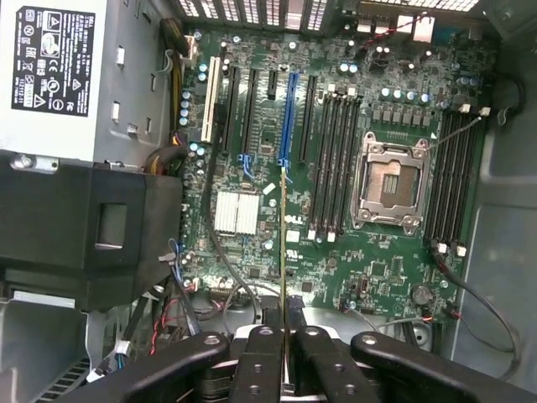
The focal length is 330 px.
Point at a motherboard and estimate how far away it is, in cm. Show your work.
Pixel: (353, 113)
Endpoints: (315, 307), (342, 35)
Size in pixels = √((342 - 315)² + (307 - 35)²) = 273 px
Physical size ≈ 29.1 cm
Distance = focal length · physical size / size in pixels = 330 · 29.1 / 273 = 35.2 cm
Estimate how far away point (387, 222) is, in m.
0.349
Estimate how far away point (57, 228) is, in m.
0.212
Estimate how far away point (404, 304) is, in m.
0.361
